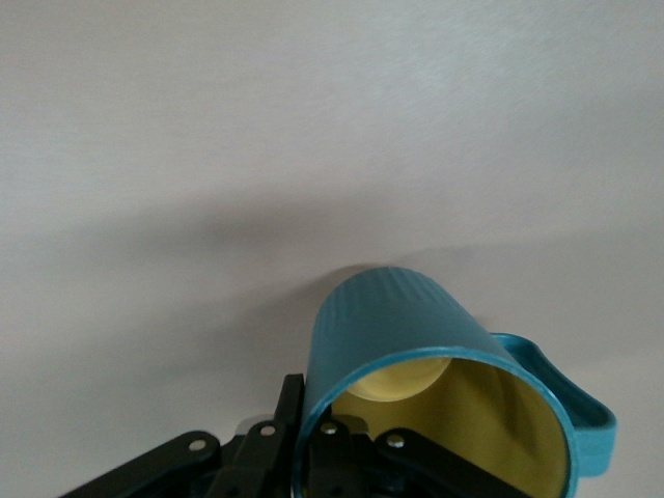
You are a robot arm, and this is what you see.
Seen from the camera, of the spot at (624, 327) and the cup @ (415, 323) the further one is the spot at (624, 327).
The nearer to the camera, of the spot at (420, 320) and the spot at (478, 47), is the spot at (420, 320).
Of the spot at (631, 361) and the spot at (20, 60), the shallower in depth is the spot at (20, 60).
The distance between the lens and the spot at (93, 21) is 19.5 centimeters.
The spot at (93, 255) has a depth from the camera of 22.4 centimeters.
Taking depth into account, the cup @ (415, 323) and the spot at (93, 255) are 18.9 centimeters apart.
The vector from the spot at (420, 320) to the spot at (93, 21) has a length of 20.9 centimeters.
